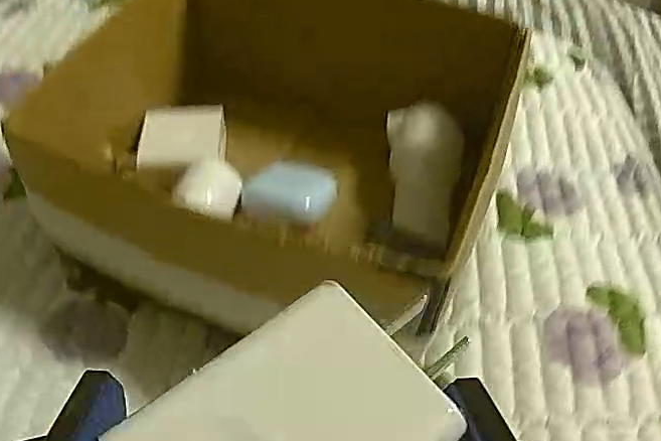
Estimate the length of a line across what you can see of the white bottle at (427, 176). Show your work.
Real size ≈ 3.9 cm
Opposite edges: (391, 176), (458, 176)
Size in pixels = 458 − 391 = 67 px
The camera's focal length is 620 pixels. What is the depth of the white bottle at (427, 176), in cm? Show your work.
Depth = focal length × real size ÷ size in pixels = 620 × 3.9 ÷ 67 = 36.1 cm
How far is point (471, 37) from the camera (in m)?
0.338
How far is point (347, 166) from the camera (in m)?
0.395
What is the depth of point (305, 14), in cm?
37.6
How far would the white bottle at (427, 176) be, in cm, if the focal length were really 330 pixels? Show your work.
Depth = focal length × real size ÷ size in pixels = 330 × 3.9 ÷ 67 = 19.2 cm
